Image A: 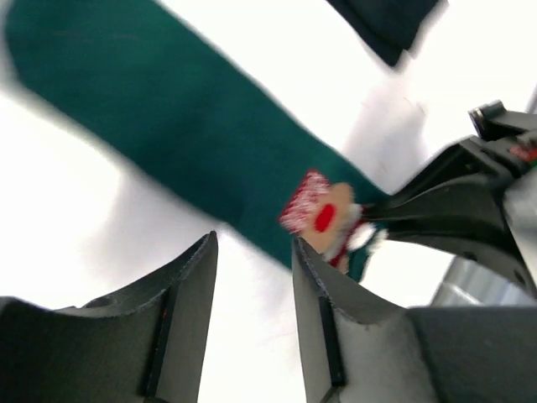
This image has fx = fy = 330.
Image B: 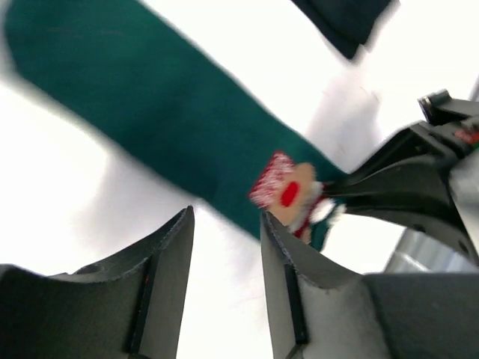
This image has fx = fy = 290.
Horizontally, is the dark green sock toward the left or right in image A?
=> left
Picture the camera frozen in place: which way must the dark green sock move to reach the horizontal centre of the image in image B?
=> right
